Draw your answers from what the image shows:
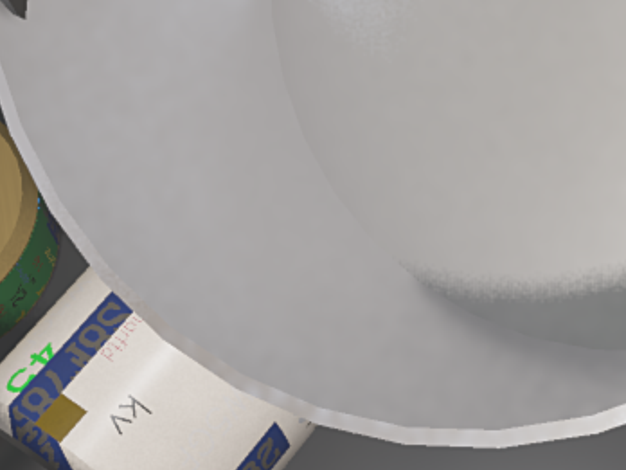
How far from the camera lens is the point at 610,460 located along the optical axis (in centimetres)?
46.7

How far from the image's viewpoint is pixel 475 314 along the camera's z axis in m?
0.376

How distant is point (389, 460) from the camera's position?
47.5 cm

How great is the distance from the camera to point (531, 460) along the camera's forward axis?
1.542 feet

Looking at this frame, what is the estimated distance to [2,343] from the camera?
0.508 metres

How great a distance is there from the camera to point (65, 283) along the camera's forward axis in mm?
516

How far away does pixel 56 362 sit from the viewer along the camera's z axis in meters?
0.415
